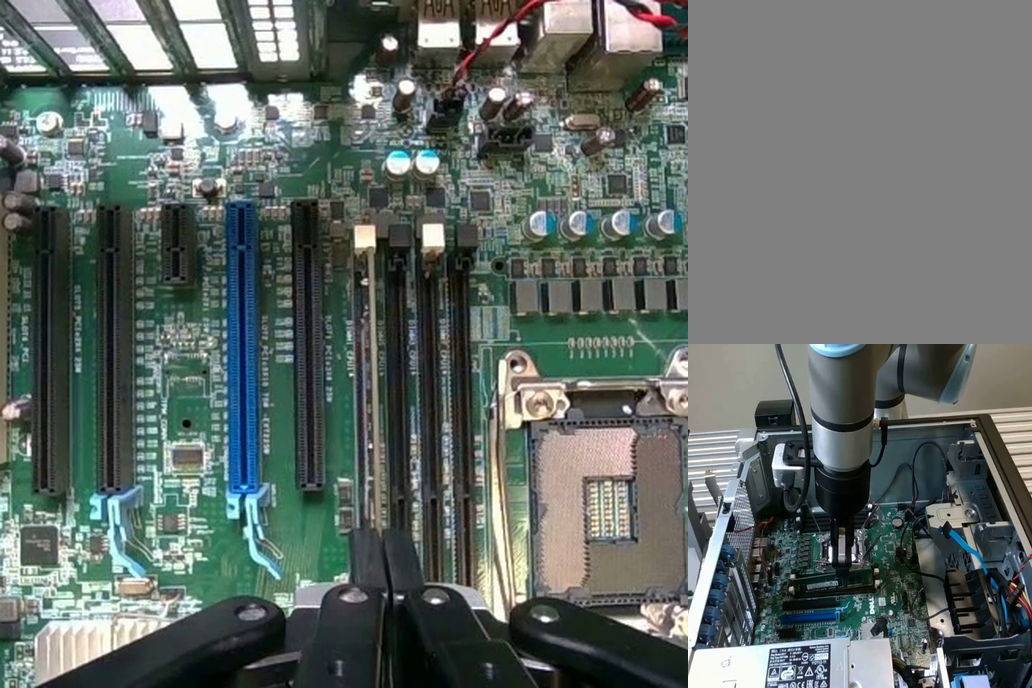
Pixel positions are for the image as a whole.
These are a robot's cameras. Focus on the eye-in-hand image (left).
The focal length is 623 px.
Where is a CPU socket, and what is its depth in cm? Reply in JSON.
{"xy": [611, 500], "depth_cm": 19.9}
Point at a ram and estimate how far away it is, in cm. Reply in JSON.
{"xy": [366, 389], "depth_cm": 20.1}
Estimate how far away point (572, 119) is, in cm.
20.6
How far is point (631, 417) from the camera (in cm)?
20.1
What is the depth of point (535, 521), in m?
0.20
